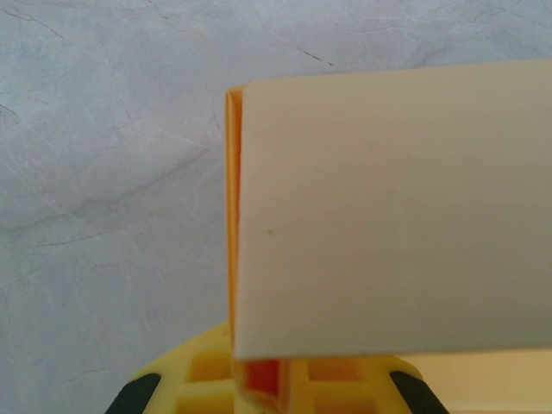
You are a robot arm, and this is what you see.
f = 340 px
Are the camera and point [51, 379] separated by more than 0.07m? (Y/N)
Y
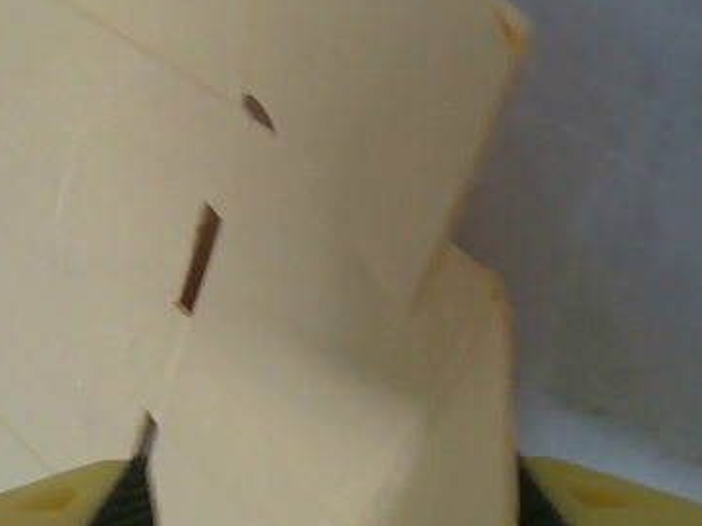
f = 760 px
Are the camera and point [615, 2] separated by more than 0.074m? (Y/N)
Y
